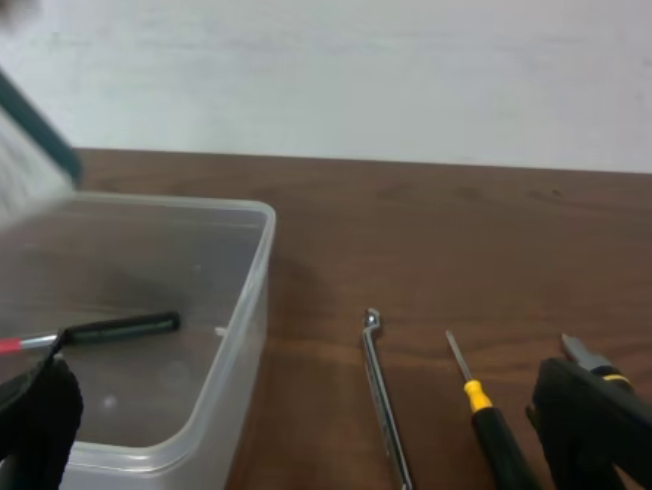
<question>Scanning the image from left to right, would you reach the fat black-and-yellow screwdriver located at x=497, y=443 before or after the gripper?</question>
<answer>after</answer>
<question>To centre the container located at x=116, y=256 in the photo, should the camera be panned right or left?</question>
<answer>left</answer>
